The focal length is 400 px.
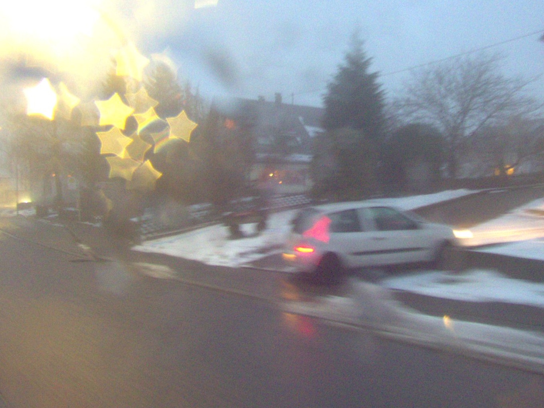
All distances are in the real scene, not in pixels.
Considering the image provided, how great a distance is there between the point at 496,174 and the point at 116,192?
75.4 ft

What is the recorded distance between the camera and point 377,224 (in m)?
7.32

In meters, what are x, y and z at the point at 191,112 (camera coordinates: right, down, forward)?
(-0.51, -0.58, 2.65)

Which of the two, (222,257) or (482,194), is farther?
(482,194)

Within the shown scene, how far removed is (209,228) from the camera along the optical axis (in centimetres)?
1497

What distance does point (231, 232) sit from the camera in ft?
41.4

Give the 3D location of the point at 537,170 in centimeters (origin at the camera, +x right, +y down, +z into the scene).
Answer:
(1821, -223, 2620)

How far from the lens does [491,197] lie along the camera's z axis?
18827 millimetres

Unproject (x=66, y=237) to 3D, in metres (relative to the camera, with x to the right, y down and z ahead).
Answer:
(-10.00, 1.58, 20.58)

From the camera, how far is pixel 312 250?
23.1 feet

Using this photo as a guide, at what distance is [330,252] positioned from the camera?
720cm

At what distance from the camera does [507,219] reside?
12.7m

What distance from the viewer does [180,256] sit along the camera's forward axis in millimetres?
11423

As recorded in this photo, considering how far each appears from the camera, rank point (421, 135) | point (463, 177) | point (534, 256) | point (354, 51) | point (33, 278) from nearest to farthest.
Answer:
1. point (354, 51)
2. point (534, 256)
3. point (33, 278)
4. point (421, 135)
5. point (463, 177)

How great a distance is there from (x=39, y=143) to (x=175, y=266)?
35.5 metres

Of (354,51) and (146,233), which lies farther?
(146,233)

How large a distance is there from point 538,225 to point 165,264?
35.8 ft

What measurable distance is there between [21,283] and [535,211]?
49.8 ft

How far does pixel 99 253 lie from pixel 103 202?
15.3 m

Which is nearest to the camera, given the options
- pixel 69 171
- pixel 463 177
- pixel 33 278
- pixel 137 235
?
pixel 33 278

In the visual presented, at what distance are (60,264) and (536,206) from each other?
51.2ft

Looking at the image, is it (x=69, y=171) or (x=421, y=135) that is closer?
(x=421, y=135)

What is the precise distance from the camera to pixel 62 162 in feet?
133
